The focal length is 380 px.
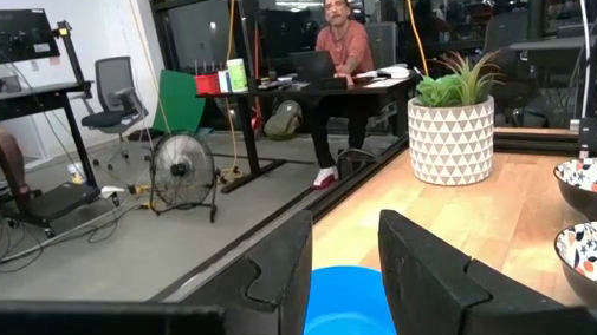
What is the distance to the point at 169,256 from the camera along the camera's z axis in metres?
2.159

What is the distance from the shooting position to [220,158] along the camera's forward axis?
3.605 m

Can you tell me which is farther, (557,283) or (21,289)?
(21,289)

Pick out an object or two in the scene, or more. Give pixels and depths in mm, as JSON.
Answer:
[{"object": "green plant", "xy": [451, 123], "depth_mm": 563}]

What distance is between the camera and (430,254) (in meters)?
0.076

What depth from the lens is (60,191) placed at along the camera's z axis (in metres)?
2.996

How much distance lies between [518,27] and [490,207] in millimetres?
2678

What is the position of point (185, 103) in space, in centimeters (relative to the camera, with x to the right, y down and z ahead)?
(-104.0, -59.4, 355.0)

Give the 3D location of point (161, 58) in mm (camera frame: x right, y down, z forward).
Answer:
(-1627, -1303, 4586)

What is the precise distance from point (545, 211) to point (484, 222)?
8.3 cm

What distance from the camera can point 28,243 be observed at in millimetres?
2561

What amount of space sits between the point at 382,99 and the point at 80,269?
6.292ft

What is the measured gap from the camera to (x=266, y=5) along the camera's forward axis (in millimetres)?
3642

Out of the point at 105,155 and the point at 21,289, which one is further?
the point at 105,155

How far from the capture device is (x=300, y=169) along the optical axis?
3272mm

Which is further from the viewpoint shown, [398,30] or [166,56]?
[166,56]

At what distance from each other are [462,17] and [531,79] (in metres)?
2.262

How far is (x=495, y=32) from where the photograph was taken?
107.14 inches
